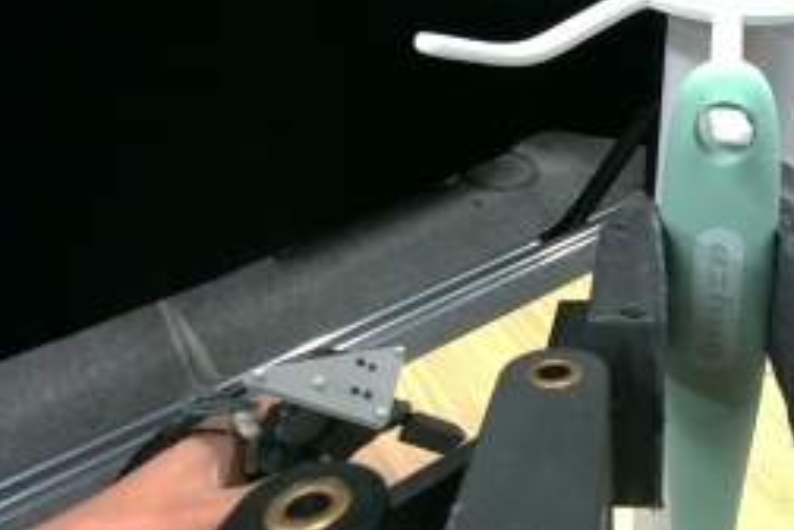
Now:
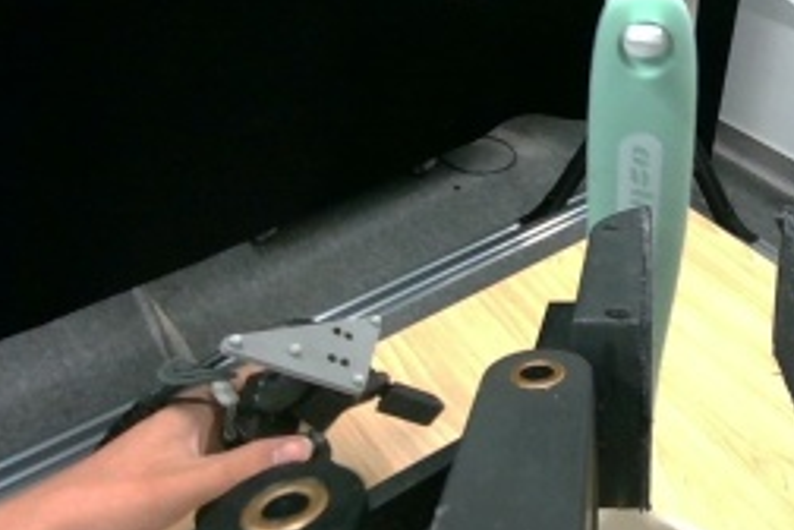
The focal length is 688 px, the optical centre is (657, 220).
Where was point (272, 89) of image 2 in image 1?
[299, 105]
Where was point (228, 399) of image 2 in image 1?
[250, 430]
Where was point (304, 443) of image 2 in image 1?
hidden
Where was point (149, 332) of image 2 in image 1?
[172, 343]
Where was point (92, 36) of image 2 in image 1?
[127, 52]
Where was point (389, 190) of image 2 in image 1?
[410, 205]
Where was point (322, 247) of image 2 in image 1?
[344, 261]
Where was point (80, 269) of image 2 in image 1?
[107, 281]
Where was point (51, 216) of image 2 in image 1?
[82, 228]
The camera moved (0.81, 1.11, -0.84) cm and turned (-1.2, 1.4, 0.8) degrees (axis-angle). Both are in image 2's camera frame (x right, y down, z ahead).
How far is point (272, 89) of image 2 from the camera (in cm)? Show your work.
In image 1: (299, 105)
Lens distortion: small
With the camera's turn undone = (299, 105) rotated by (1.2, -1.4, -0.8) degrees = (274, 94)
Shift in y = 94 - 89 = 5 px, too small to triangulate
Estimated depth ~ 128.0 cm
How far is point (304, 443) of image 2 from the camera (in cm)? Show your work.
In image 1: hidden, so can't triangulate
Estimated depth ~ 35.7 cm
